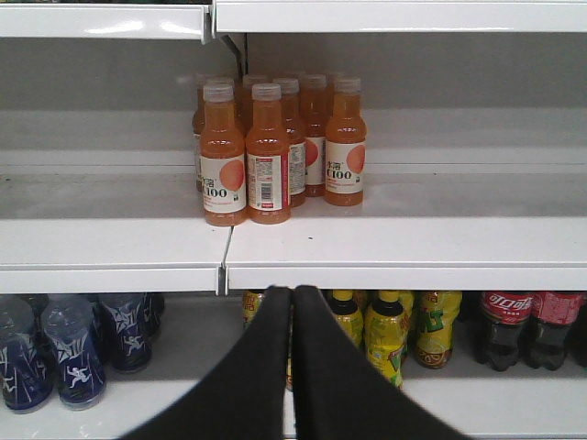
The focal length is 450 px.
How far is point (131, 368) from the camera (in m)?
0.79
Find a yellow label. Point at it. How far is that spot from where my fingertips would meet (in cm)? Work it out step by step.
Where the fingertips would meet: pixel (292, 319), depth ≈ 12.0 cm
Yellow label: pixel (438, 306), depth ≈ 75.0 cm
Ahead = object depth − fingertip depth = 75.0 − 12.0 = 63.0 cm
Right of the fingertips ≈ 24.2 cm
Down from the fingertips ≈ 13.6 cm
Straight-line distance = √(ahead² + right² + down²) = √(63.0² + 24.2² + 13.6²) = 68.8 cm
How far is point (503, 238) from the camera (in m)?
0.62
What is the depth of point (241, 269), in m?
0.56
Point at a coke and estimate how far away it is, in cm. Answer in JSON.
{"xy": [555, 309], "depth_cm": 74.7}
